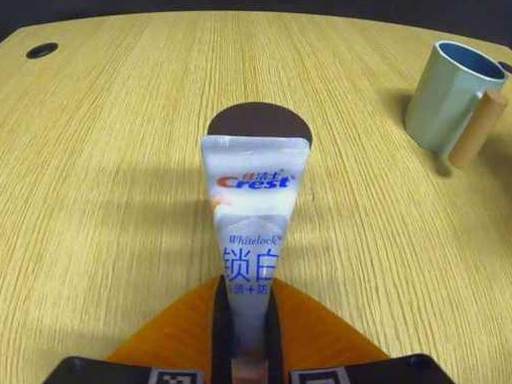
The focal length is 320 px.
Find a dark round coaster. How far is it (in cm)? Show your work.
Pixel: (260, 119)
Edges: (214, 117), (306, 123)
Size in pixels = √((306 - 214)² + (123 - 117)²) = 92 px
True size ≈ 9.2 cm
Depth = focal length × true size / size in pixels = 320 × 9.2 / 92 = 32.0 cm
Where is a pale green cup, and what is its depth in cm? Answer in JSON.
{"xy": [451, 93], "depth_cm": 25.0}
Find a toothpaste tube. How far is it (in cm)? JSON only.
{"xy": [253, 213], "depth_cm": 13.6}
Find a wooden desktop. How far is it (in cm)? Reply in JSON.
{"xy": [53, 181], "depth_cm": 24.6}
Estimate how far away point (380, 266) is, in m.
0.203
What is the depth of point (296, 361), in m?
0.080
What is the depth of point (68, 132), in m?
0.293
